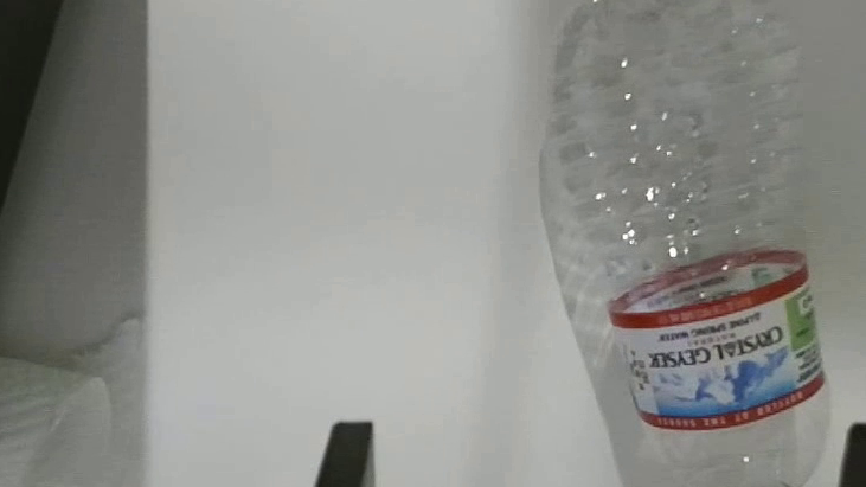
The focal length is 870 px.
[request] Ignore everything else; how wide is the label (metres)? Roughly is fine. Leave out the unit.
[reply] 0.06
